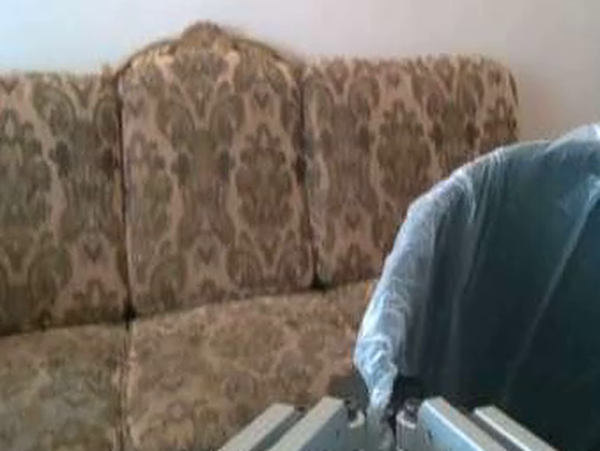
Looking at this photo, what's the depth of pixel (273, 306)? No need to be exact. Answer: 160 cm
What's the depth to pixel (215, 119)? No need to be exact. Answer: 168 cm
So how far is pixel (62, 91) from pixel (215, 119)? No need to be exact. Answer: 40 cm
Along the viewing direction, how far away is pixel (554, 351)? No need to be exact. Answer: 29 cm
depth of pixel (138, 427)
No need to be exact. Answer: 115 cm
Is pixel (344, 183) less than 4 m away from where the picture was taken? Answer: yes
